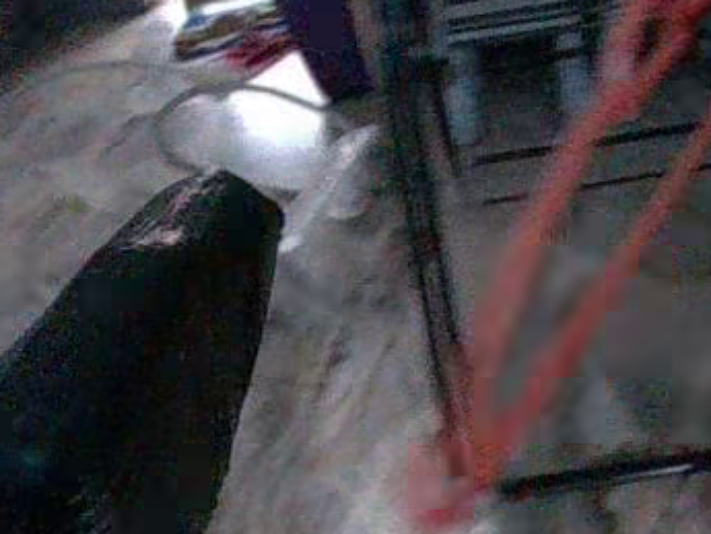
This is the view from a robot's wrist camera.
distance from camera to point (318,359)? Reply in plain English. About 49.4 in.
Using depth, how far is point (60,345) from point (124,252)? Reply in plain English. Best guess: 0.5 in.
Depth estimate for point (353,429), please. Reply in plain English. Its depth is about 44.7 in.
Roughly how far is point (207,516) from point (318,359) in the actual scene? Reply in plain English. About 46.3 in.
From this vantage point, how far off is point (172,211)? Reply in plain English. Close to 3.5 in.
